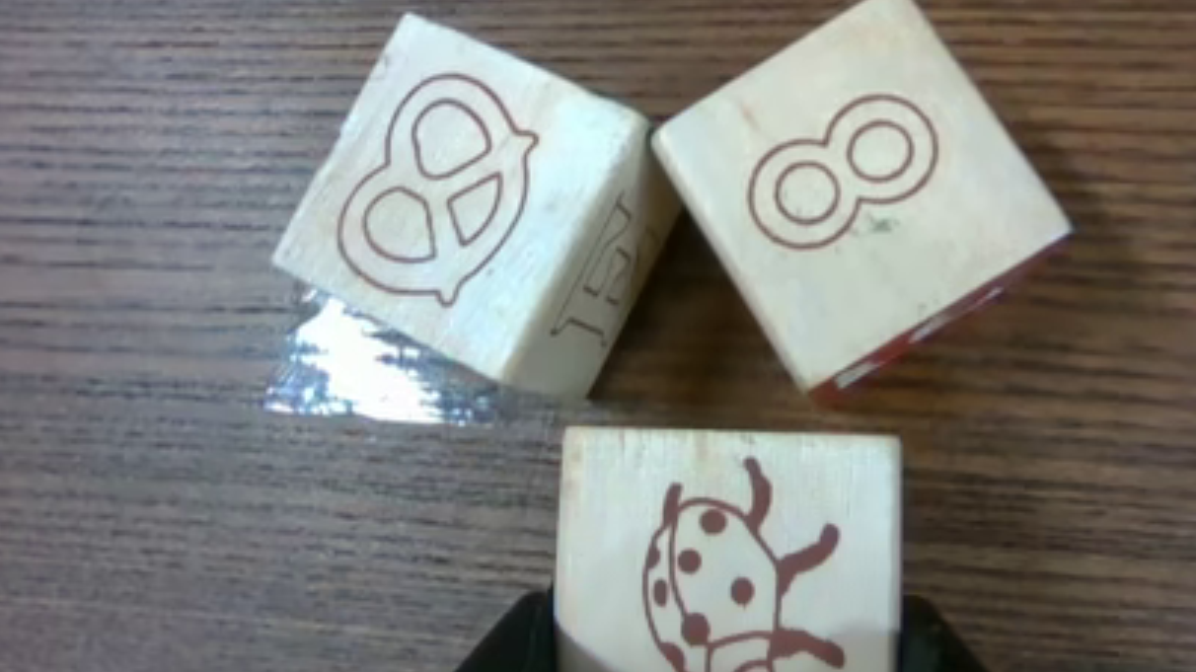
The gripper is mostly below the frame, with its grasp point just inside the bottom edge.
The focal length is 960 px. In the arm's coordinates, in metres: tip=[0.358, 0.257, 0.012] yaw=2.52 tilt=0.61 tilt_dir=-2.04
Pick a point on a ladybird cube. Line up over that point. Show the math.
Ladybird cube: at (735, 575)
Where the gripper would land: (725, 643)
Error right in the image: about 0.002 m
Error up in the image: about 0.008 m
Image right, in the arm's axes = (cos(yaw), sin(yaw)) = (cos(2.52), sin(2.52)) = (-0.813, 0.582)
Image up, in the arm's axes = (-sin(yaw), cos(yaw)) = (-0.582, -0.813)
Move = error right * image right + error up * image up = 0.002 * (-0.813, 0.582) + 0.008 * (-0.582, -0.813) = (-0.006, -0.005) m
New position = tip + move = (0.358, 0.257) + (-0.006, -0.005) = (0.352, 0.252) m
Distance to move = sqrt((-0.006)^2 + (-0.005)^2) = 0.008 m
Lined up before moving (within 0.02 m)? 0.008 < 0.02, so yes
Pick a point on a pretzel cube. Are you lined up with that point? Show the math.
Pretzel cube: at (469, 199)
Where the gripper would land: (725, 643)
Error right in the image: about -0.026 m
Error up in the image: about 0.043 m
Image right, in the arm's axes = (cos(yaw), sin(yaw)) = (cos(2.52), sin(2.52)) = (-0.813, 0.582)
Image up, in the arm's axes = (-sin(yaw), cos(yaw)) = (-0.582, -0.813)
Move = error right * image right + error up * image up = -0.026 * (-0.813, 0.582) + 0.043 * (-0.582, -0.813) = (-0.004, -0.050) m
New position = tip + move = (0.358, 0.257) + (-0.004, -0.050) = (0.354, 0.207) m
Distance to move = sqrt((-0.004)^2 + (-0.050)^2) = 0.050 m
Lined up (within 0.02 m)? 0.050 >= 0.02, so no
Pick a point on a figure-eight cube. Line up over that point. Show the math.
Figure-eight cube: at (859, 182)
Where the gripper would land: (725, 643)
Error right in the image: about 0.014 m
Error up in the image: about 0.044 m
Image right, in the arm's axes = (cos(yaw), sin(yaw)) = (cos(2.52), sin(2.52)) = (-0.813, 0.582)
Image up, in the arm's axes = (-sin(yaw), cos(yaw)) = (-0.582, -0.813)
Move = error right * image right + error up * image up = 0.014 * (-0.813, 0.582) + 0.044 * (-0.582, -0.813) = (-0.037, -0.028) m
New position = tip + move = (0.358, 0.257) + (-0.037, -0.028) = (0.321, 0.229) m
Distance to move = sqrt((-0.037)^2 + (-0.028)^2) = 0.046 m
Lined up before moving (within 0.02 m)? 0.046 >= 0.02, so no
